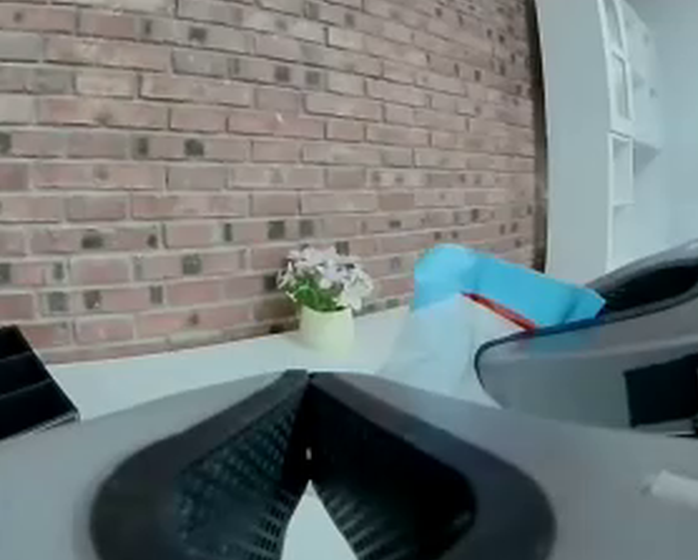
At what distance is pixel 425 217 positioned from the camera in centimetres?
107.2

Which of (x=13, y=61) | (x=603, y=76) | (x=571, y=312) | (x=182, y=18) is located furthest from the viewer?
(x=603, y=76)

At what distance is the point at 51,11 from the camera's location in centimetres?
43.1

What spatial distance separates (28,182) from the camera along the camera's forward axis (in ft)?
1.635

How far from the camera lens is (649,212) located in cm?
174.8

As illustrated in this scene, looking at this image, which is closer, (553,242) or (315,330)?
(315,330)

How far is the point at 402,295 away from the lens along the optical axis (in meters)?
1.076

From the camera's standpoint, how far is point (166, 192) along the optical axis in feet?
2.128

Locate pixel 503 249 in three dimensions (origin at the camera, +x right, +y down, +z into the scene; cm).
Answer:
(55.7, -9.5, 134.8)

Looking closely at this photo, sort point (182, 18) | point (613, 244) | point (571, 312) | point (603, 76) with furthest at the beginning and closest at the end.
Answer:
point (613, 244)
point (603, 76)
point (182, 18)
point (571, 312)

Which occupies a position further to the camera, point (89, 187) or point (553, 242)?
point (553, 242)

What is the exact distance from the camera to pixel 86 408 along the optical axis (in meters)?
0.494

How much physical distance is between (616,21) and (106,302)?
191.6 cm

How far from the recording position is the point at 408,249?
3.460 feet

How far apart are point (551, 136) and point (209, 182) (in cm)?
125.6

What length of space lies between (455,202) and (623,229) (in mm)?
777

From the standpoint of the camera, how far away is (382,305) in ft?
3.407

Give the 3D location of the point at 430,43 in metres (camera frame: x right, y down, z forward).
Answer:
(0.258, -0.674, 0.964)

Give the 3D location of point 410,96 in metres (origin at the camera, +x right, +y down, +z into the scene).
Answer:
(0.179, -0.493, 0.955)

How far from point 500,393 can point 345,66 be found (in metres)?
0.876

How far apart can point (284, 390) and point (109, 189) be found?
2.161ft

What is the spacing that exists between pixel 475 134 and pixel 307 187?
65.3 cm

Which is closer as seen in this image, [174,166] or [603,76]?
[174,166]
